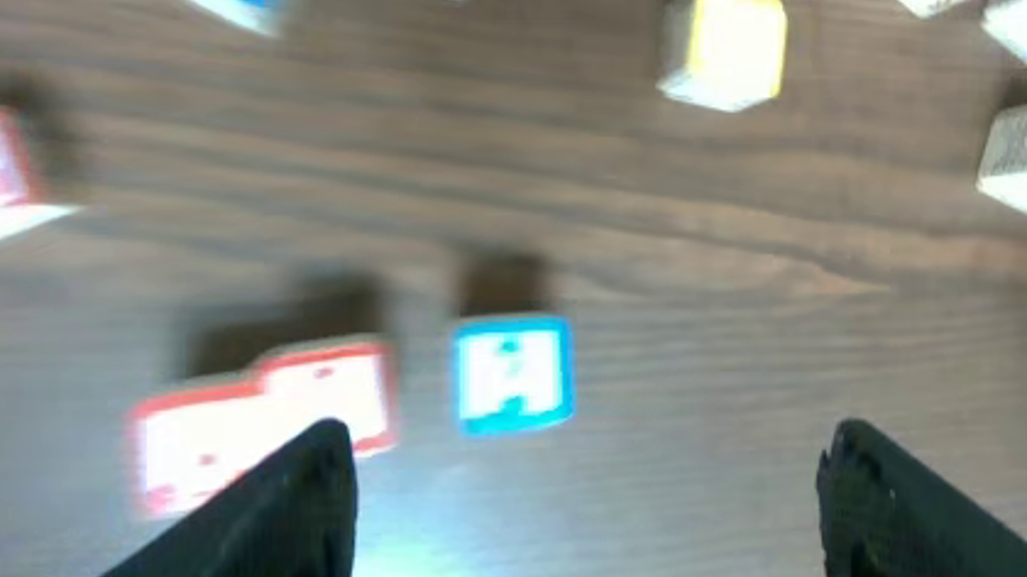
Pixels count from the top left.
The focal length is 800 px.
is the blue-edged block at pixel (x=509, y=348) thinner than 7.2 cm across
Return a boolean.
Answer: True
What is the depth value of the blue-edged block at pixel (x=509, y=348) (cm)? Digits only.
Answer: 22.1
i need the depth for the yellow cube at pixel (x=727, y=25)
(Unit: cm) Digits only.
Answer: 24.7
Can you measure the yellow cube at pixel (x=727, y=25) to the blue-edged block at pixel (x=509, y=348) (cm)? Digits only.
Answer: 11.8
